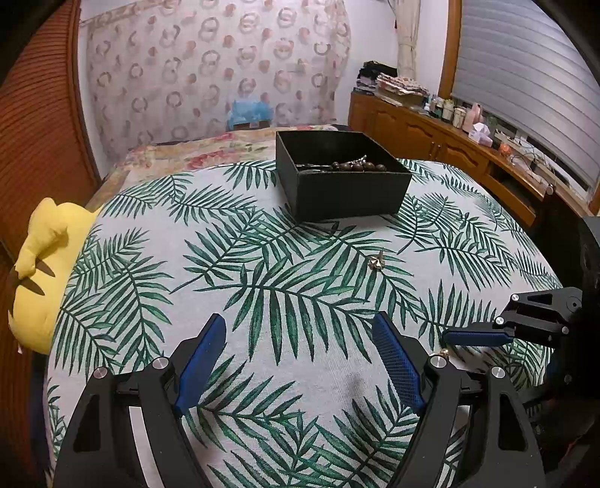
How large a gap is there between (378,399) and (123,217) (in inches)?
13.08

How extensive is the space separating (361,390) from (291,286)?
0.095 m

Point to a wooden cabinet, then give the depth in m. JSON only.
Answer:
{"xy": [431, 139], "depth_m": 1.190}

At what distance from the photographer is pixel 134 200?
0.257 metres

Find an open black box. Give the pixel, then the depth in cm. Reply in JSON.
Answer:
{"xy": [337, 176], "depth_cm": 19.9}

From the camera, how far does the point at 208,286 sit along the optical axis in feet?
0.578

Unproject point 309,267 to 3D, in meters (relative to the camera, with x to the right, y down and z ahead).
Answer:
(0.008, 0.010, 0.196)

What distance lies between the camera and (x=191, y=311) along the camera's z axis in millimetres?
159

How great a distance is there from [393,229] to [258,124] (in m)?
1.824

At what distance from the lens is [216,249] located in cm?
20.3

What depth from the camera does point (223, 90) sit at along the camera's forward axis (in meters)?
1.490

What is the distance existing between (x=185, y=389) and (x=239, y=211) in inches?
8.03

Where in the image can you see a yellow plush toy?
(41, 270)

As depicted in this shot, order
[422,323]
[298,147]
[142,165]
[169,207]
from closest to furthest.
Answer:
[422,323]
[169,207]
[298,147]
[142,165]

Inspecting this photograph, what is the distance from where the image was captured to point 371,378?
13.4 centimetres

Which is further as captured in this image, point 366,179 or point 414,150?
point 414,150

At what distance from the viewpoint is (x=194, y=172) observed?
0.296 metres

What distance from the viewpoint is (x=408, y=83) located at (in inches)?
49.67

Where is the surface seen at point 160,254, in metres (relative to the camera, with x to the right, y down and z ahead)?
(-0.134, -0.001, 0.194)

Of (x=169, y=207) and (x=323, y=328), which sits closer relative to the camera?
(x=323, y=328)
